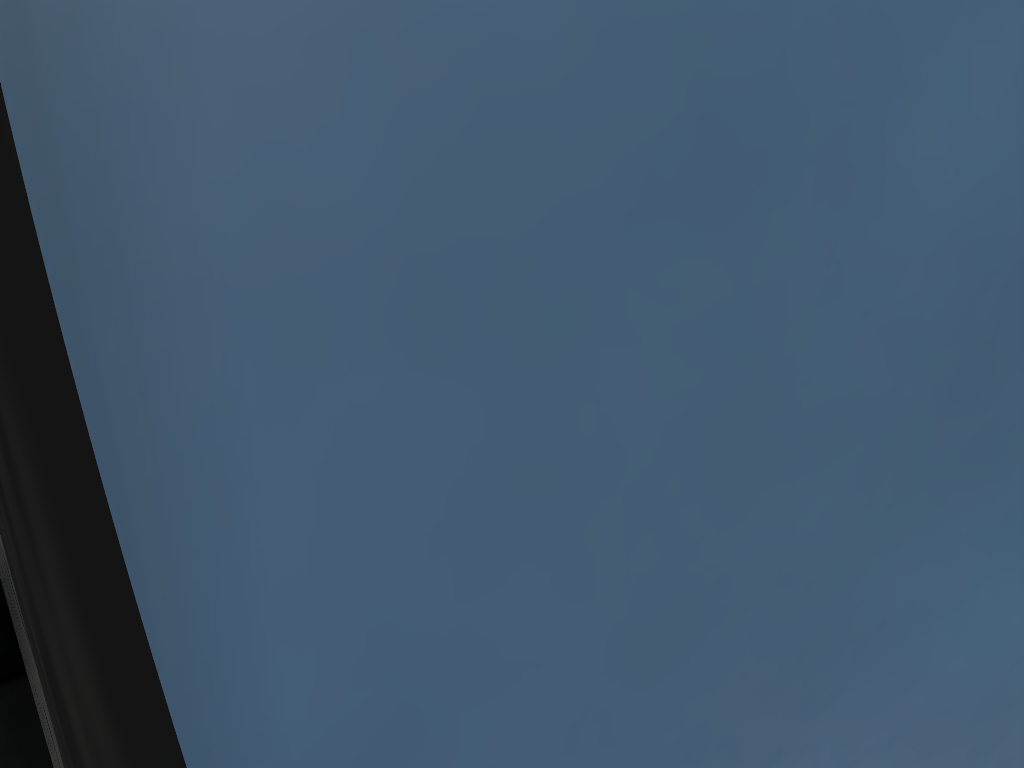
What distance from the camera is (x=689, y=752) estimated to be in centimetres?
31.2

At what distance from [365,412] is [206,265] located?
4.5 cm

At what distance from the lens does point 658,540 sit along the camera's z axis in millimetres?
262

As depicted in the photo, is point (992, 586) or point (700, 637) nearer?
point (700, 637)

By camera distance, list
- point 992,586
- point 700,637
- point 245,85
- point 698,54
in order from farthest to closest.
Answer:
point 992,586 > point 700,637 > point 698,54 > point 245,85

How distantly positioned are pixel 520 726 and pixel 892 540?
15.8 cm

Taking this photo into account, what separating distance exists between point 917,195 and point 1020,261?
7.1 cm

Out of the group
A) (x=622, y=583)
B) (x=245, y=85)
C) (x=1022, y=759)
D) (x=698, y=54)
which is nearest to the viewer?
(x=245, y=85)

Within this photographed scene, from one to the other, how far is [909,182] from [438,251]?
0.15 meters

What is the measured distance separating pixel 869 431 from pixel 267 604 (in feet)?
0.65

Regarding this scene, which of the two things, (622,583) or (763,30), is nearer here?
(763,30)

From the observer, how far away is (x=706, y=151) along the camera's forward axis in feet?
0.72

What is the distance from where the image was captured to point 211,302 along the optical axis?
166 mm

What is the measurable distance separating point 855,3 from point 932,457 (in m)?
0.17

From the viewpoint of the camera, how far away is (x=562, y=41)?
0.19 metres

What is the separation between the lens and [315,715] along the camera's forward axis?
8.47 inches

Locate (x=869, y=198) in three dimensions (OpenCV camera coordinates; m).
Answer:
(0.097, -0.050, 0.258)

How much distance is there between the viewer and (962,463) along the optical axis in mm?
345

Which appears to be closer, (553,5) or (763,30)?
(553,5)

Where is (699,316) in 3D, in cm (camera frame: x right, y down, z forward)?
(4.7, -1.7, 23.8)

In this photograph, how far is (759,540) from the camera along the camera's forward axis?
290 mm

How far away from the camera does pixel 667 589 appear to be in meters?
0.27

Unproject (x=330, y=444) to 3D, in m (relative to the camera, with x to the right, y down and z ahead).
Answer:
(-0.036, 0.012, 0.191)
